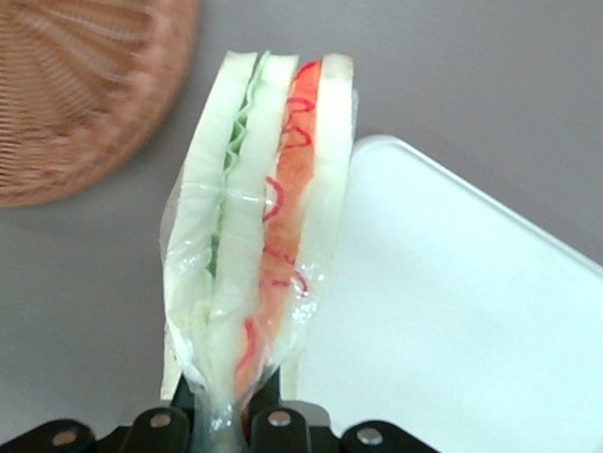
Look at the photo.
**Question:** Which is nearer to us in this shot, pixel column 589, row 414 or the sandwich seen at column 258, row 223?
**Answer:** The sandwich seen at column 258, row 223, I think.

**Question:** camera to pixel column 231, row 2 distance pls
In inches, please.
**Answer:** It's 15.3 inches away.

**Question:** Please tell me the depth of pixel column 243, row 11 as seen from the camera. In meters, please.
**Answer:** It's 0.391 meters away.

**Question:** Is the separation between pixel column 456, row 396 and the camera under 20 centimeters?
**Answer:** Nope

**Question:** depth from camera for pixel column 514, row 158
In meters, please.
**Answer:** Looks like 0.439 meters.

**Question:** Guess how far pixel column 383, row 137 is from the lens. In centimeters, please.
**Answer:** 42.4 centimeters or so.

